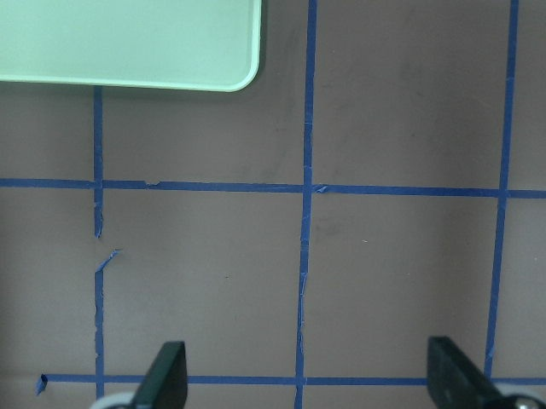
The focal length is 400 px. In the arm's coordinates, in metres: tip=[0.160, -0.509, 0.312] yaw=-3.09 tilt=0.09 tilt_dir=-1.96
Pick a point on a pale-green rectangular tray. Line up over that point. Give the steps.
Pale-green rectangular tray: at (127, 43)
Spot straight below the gripper: (277, 248)
Offset right in the picture ≈ -0.163 m
Offset up in the picture ≈ 0.238 m
Picture right, in the arm's axes = (cos(yaw), sin(yaw)) = (cos(-3.09), sin(-3.09)) = (-0.999, -0.052)
Picture up, in the arm's axes = (-sin(yaw), cos(yaw)) = (0.052, -0.999)
Move = offset right × picture right + offset up × picture up = -0.163 × (-0.999, -0.052) + 0.238 × (0.052, -0.999) = (0.175, -0.229) m
New position = tip + move = (0.160, -0.509) + (0.175, -0.229) = (0.335, -0.738) m
Length of the move = √(0.175² + (-0.229)²) = 0.288 m
Already lined up (within 0.02 m)? 0.288 ≥ 0.02, so no
